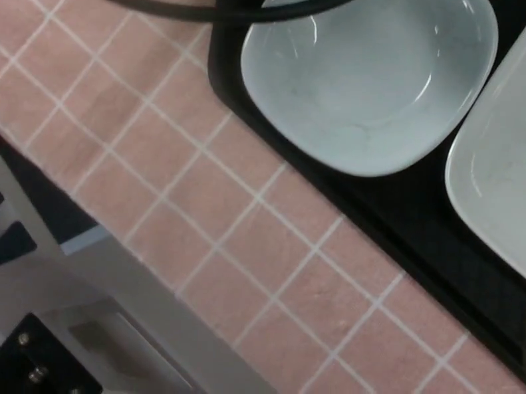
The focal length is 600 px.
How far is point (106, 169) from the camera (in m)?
0.391
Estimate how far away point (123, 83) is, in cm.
39.3
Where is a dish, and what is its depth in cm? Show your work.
Location: (365, 74)
Opposite edges: (270, 122), (495, 23)
Size in pixels = √((495 − 270)² + (122 − 23)²) = 246 px
True size ≈ 13.4 cm
Distance from the camera = focal length × true size ÷ size in pixels = 600 × 13.4 ÷ 246 = 32.7 cm
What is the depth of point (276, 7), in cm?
34.3
